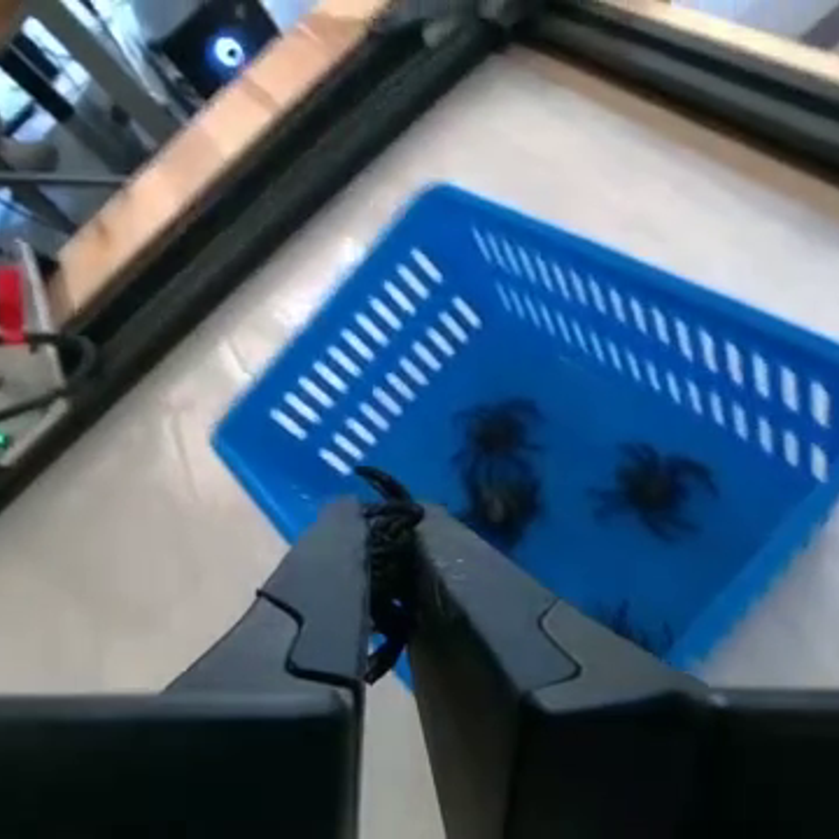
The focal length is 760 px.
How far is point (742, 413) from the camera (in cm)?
19.5
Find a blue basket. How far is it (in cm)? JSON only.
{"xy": [488, 311], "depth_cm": 27.2}
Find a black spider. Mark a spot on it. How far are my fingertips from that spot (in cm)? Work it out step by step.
Where the fingertips would meet: pixel (407, 549), depth ≈ 10.9 cm
Black spider: pixel (658, 476), depth ≈ 21.6 cm
Forward = object depth - fingertip depth = 21.6 - 10.9 = 10.7 cm
Right of the fingertips ≈ 8.2 cm
Down from the fingertips ≈ -0.2 cm
Straight-line distance = √(forward² + right² + down²) = √(10.7² + 8.2² + (-0.2)²) = 13.5 cm
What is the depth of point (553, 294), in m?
0.233
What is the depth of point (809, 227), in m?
0.231
